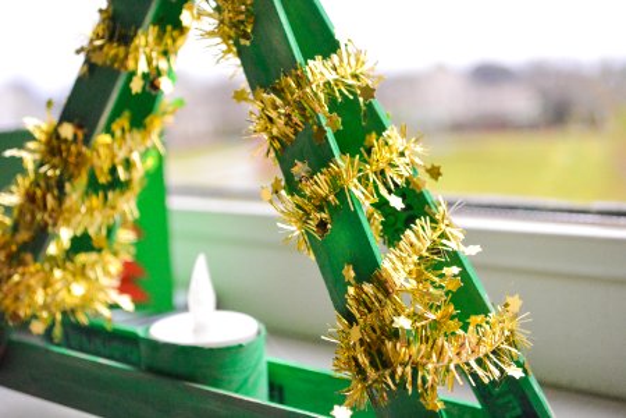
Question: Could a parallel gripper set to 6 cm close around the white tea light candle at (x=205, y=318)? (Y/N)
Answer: Y

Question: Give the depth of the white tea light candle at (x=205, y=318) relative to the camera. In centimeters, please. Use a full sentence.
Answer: Looking through the camera, the white tea light candle at (x=205, y=318) is about 37.7 cm away.

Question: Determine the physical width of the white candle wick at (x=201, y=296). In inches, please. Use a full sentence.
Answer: The width of the white candle wick at (x=201, y=296) is 0.4 in.

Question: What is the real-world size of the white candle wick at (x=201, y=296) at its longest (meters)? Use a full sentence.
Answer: The longest measurement of the white candle wick at (x=201, y=296) is around 0.028 m.

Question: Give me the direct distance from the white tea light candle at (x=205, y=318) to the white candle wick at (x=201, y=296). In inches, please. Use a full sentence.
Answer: The estimated distance from the white candle wick at (x=201, y=296) to the white tea light candle at (x=205, y=318) is 0.3 in.

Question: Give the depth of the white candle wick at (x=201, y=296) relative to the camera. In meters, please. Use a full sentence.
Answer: From the lens, the white candle wick at (x=201, y=296) is about 0.376 m away.

